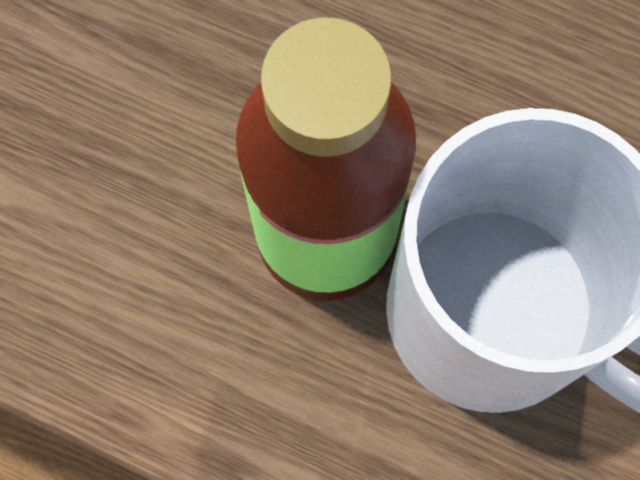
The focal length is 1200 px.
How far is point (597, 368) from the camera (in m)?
0.376
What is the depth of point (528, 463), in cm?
39.7
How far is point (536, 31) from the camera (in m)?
0.435
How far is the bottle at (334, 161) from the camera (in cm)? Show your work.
Actual size ≈ 4.7 cm
Edges: (236, 140), (409, 177)
Size in pixels = √((409 − 236)² + (177 − 140)²) = 177 px
Depth = focal length × actual size / size in pixels = 1200 × 4.7 / 177 = 31.9 cm
